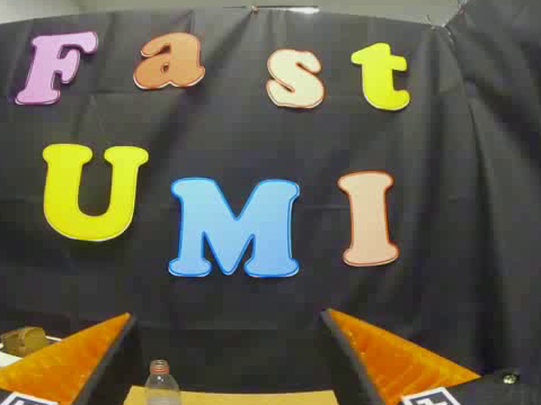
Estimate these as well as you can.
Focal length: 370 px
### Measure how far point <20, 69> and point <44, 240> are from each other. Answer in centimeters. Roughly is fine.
Around 77cm.

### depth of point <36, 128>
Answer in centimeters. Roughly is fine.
That's 102cm.

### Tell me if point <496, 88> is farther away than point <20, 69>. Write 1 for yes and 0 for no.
0

